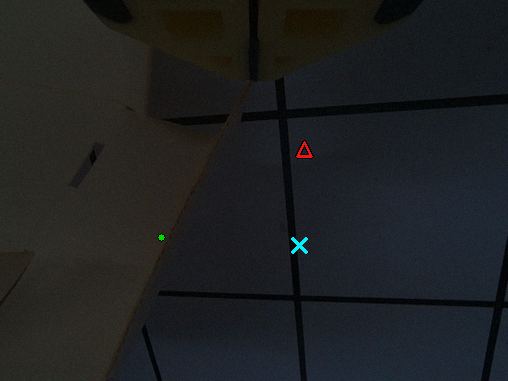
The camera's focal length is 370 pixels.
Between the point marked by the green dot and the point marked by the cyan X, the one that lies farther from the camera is the point marked by the cyan X.
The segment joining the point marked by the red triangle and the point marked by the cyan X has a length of 51 millimetres.
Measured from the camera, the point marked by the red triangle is 166 millimetres away.
